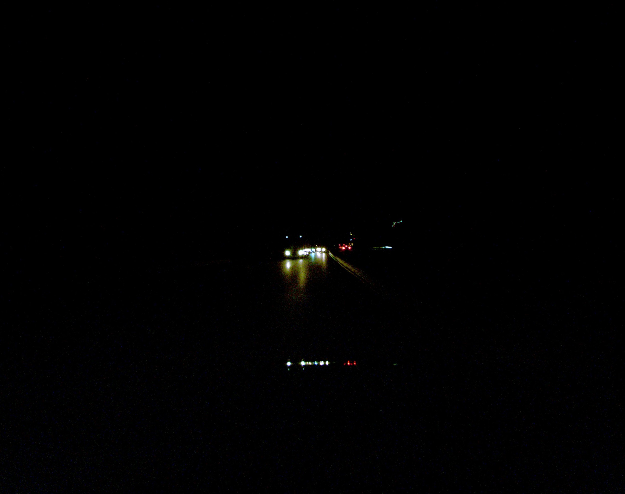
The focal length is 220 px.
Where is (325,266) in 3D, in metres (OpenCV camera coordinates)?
(1.01, 1.42, 18.69)

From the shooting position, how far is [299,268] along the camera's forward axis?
16912mm

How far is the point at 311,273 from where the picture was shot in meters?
13.3

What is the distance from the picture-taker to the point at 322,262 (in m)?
22.7

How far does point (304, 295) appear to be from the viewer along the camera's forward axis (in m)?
7.56

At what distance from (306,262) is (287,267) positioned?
4667 millimetres

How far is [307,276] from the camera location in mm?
12376

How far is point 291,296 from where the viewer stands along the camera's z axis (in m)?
7.52

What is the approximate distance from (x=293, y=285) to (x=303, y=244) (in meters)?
21.9

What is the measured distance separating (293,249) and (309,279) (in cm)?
1992

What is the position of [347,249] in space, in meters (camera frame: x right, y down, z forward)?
(8.03, 0.07, 51.79)

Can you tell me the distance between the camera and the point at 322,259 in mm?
28140

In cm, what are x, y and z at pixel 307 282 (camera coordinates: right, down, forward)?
(-27, 152, 1018)

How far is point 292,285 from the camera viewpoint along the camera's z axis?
9457 millimetres

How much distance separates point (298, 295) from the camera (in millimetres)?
7555

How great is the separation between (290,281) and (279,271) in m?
4.82
